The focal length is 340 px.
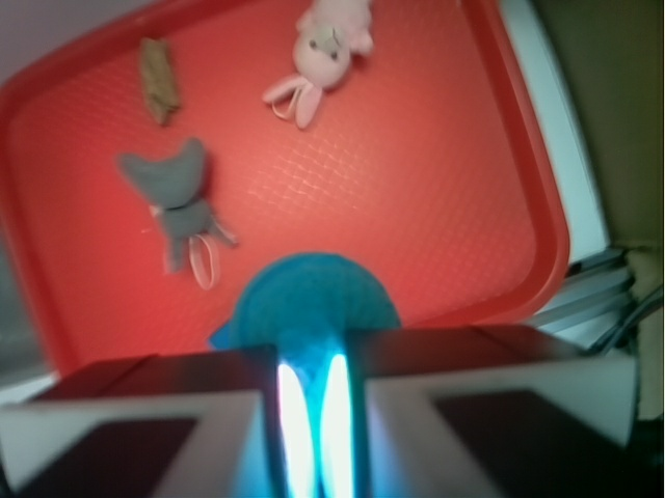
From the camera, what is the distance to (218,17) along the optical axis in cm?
25.6

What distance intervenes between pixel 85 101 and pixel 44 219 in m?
0.10

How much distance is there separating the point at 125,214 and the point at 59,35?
0.480 ft

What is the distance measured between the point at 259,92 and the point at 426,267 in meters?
0.19

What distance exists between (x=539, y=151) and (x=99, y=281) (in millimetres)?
365

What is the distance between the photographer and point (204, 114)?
0.26 meters

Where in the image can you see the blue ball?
(315, 301)

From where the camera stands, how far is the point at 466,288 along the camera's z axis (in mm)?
266

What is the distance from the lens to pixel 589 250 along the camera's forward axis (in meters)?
0.27

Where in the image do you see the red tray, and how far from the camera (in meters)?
[540,238], 0.260 meters

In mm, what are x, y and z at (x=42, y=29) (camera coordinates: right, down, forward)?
(-203, -167, 225)

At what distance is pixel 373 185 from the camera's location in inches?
10.37

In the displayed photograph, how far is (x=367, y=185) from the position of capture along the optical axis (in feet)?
0.86

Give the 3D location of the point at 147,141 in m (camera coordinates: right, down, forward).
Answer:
(-0.134, -0.089, 0.267)

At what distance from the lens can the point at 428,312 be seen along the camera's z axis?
0.27m

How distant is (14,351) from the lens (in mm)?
294
